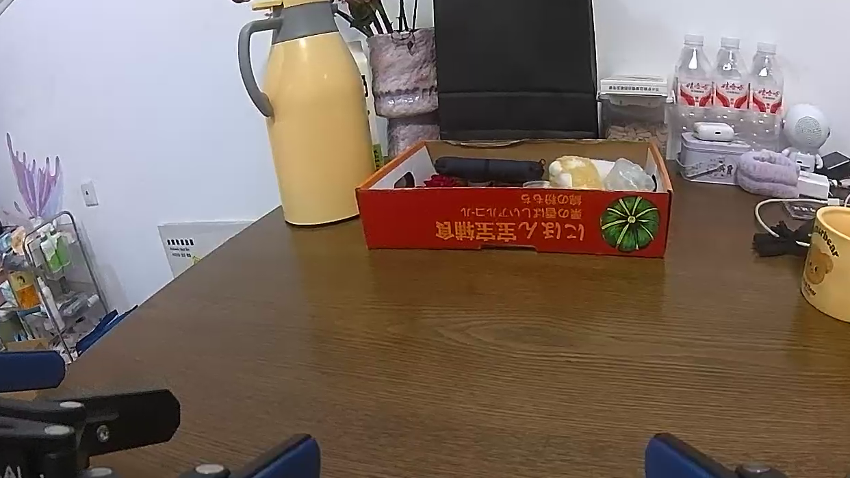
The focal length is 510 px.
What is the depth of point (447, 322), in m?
0.411
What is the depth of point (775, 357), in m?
0.336
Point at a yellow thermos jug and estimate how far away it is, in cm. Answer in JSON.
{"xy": [312, 109], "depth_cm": 55.2}
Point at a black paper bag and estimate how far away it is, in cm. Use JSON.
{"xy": [518, 55], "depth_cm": 69.0}
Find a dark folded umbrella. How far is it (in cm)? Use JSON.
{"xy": [489, 167], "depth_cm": 62.8}
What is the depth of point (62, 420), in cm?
10.2
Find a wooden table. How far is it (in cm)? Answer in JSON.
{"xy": [486, 348], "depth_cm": 37.6}
